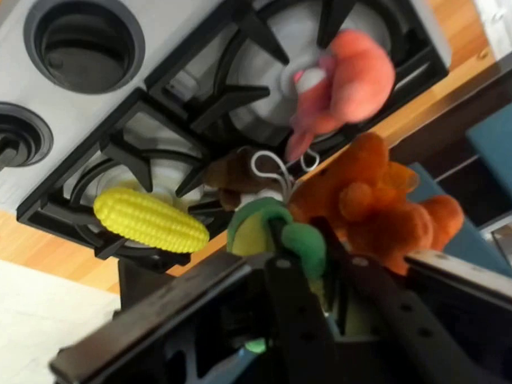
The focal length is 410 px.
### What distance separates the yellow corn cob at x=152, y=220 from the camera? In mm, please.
About 285 mm from the camera.

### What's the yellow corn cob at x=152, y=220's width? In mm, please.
Maybe 34 mm.

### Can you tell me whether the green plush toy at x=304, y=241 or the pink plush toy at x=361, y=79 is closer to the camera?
The green plush toy, it seems.

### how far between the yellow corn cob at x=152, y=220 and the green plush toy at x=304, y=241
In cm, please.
approx 16.6 cm

